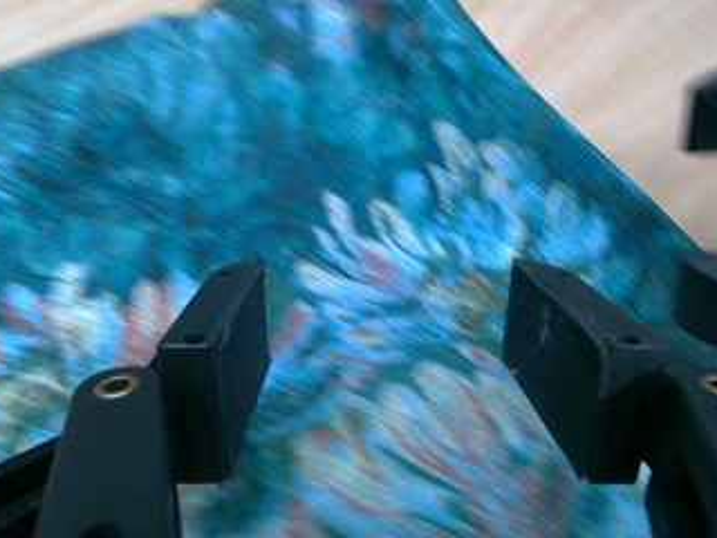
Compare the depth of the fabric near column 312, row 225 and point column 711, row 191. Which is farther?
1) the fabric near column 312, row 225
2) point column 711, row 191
2
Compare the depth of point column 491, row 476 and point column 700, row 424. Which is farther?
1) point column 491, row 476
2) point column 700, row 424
1
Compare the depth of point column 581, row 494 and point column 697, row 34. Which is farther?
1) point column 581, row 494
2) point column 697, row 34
2
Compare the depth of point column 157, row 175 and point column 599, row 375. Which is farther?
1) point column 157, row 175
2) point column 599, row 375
1
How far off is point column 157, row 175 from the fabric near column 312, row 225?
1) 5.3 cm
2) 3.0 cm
1
